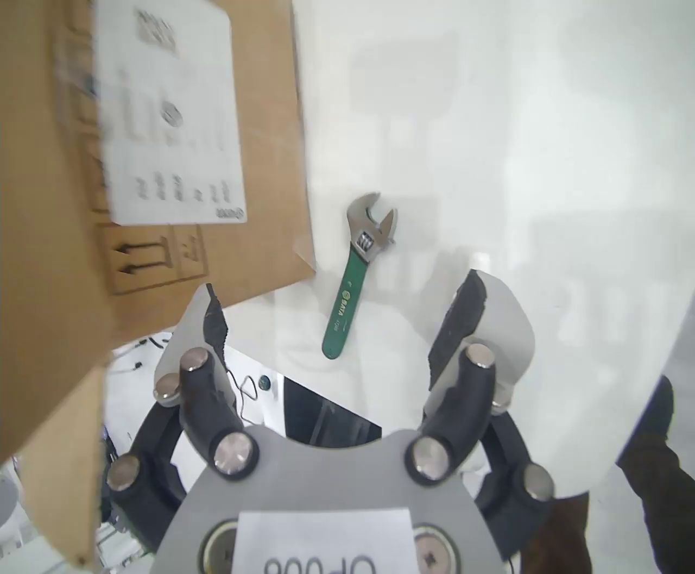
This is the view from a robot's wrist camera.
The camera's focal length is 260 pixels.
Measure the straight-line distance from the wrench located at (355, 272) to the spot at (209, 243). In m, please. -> 0.107
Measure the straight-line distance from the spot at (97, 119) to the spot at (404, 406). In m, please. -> 0.263
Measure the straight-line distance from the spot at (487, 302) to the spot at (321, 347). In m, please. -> 0.194
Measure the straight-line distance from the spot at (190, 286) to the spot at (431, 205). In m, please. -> 0.156
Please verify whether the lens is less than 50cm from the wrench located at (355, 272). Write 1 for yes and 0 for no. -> 1
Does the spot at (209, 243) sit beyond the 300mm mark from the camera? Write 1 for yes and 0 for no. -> 0
